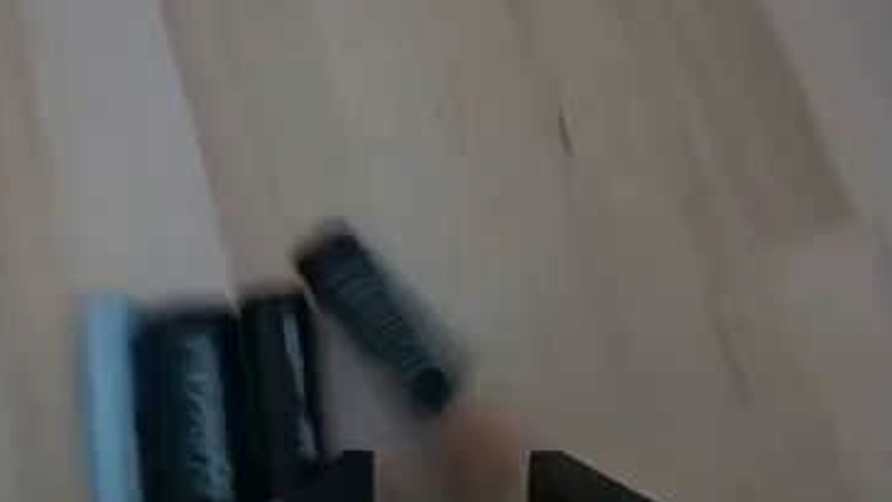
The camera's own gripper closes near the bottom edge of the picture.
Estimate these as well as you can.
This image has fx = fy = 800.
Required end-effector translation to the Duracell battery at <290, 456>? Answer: Approximately 2.1 cm to the left, 0.6 cm up and 0.4 cm back.
